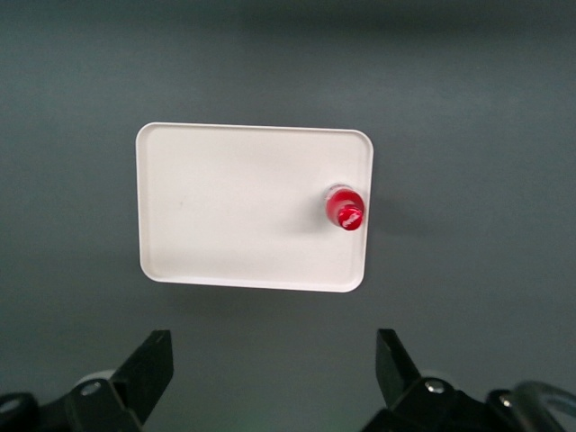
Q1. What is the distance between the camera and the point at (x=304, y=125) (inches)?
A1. That's 21.7 inches.

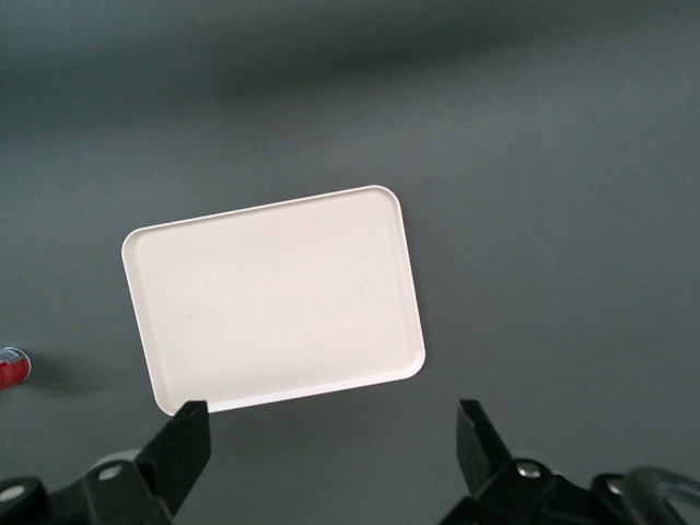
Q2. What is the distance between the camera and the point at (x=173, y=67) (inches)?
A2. That's 21.8 inches.

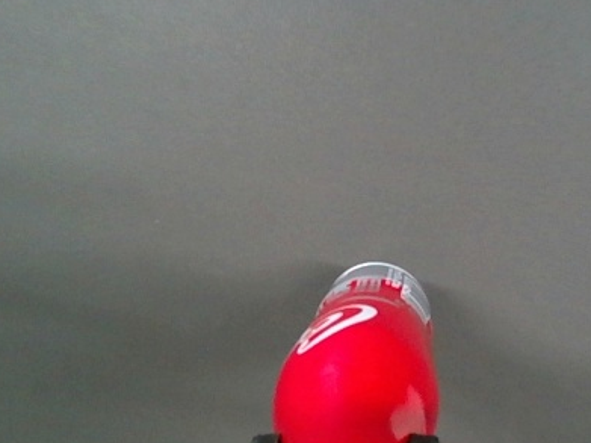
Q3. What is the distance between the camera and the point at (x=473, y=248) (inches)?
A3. That's 12.6 inches.

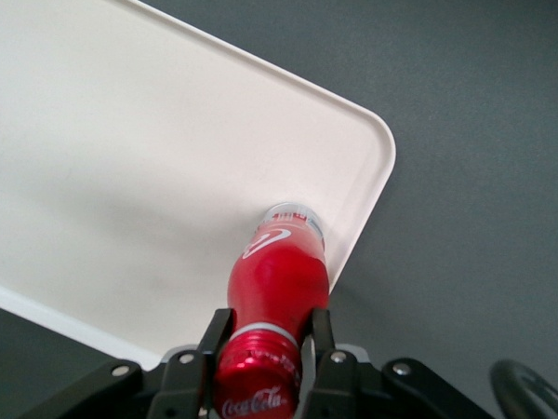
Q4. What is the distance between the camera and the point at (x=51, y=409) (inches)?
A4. That's 3.6 inches.

